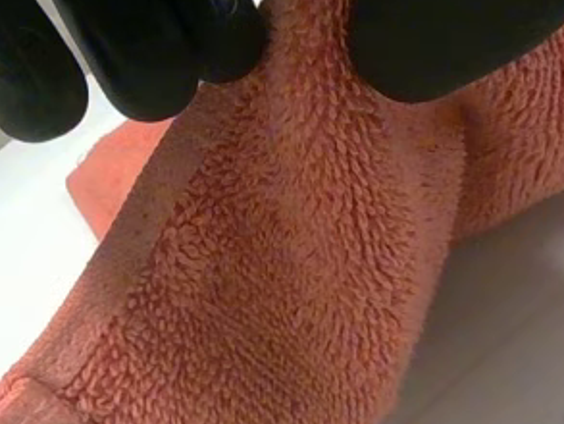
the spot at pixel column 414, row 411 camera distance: 18 cm.
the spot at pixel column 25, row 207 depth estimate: 49 cm.
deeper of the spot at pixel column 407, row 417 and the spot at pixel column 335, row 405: The spot at pixel column 407, row 417.
